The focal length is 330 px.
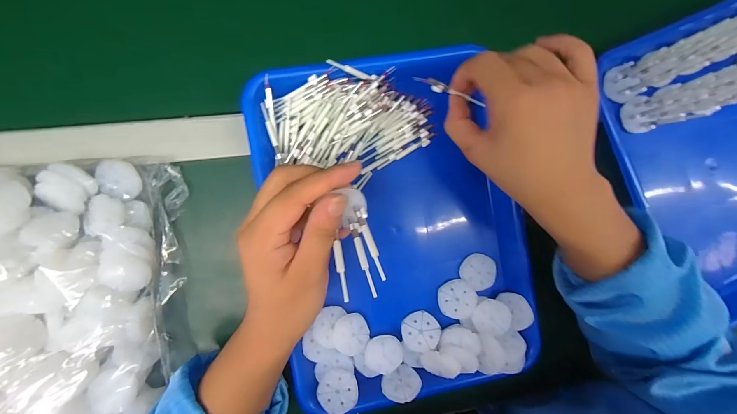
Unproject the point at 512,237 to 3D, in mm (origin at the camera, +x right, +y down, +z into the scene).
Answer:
(147, 31, 334)

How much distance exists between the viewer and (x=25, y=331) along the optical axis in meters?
0.27

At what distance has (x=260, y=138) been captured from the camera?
30.1cm

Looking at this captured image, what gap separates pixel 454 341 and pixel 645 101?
0.31 metres

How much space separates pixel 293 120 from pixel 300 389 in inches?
10.07

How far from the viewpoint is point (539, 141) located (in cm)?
24.0

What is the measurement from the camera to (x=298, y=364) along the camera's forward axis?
1.010 feet

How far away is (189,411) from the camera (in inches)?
9.70

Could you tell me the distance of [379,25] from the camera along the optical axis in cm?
73.8

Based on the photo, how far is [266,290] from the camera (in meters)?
0.22

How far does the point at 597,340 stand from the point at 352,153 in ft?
0.97

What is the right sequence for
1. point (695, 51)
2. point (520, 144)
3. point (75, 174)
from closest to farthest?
point (520, 144), point (75, 174), point (695, 51)

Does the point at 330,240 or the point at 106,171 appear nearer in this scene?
the point at 330,240

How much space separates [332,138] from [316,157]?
0.03 m

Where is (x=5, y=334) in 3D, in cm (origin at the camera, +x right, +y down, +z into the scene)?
(-29.6, 10.4, 26.5)

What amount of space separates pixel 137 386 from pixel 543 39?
0.46m

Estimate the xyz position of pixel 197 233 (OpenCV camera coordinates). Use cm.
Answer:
(-17.2, 2.6, 32.9)

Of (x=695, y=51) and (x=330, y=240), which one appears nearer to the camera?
(x=330, y=240)

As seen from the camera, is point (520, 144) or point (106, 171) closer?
point (520, 144)

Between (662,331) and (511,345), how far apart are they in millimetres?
121

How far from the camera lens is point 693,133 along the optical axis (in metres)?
0.38

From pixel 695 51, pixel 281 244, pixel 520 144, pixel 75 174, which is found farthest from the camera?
pixel 695 51

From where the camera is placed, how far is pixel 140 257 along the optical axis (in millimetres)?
290
